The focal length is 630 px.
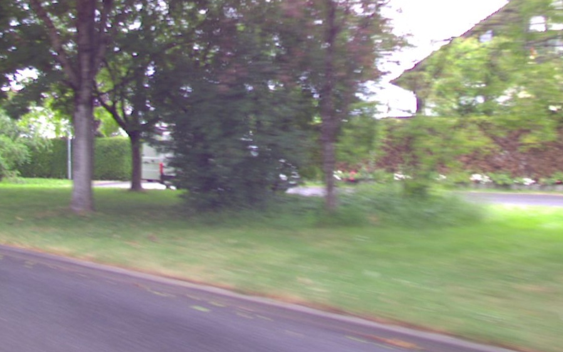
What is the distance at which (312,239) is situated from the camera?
990 cm

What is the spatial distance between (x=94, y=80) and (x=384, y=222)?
19.3 feet

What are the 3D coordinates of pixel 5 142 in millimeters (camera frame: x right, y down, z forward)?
(-13813, -1613, 30448)

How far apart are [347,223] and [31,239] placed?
5.25m

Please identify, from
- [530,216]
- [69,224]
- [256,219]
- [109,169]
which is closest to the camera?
[256,219]

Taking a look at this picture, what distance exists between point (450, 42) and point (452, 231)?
477cm

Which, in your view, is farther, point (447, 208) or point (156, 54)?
point (156, 54)

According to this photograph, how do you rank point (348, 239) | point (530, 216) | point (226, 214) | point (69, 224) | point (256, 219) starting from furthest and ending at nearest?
point (530, 216)
point (226, 214)
point (69, 224)
point (256, 219)
point (348, 239)

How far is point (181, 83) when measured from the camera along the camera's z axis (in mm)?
11924

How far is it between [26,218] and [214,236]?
517 cm

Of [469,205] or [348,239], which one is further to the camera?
[469,205]

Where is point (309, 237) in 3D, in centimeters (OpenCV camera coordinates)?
(42, 93, 1000)

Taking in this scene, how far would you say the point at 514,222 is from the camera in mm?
13758

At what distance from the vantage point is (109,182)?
116ft

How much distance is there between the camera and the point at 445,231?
34.5 feet

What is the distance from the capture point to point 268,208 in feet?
37.9

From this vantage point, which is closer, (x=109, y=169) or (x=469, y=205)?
(x=469, y=205)

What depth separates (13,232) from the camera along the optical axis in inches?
428

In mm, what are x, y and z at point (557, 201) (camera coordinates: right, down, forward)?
(9958, 857, 23588)

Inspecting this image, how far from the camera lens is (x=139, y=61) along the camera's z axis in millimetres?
16613

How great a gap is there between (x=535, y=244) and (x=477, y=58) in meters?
4.37

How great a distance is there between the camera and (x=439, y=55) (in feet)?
44.2

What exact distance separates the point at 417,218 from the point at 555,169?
16.6 meters
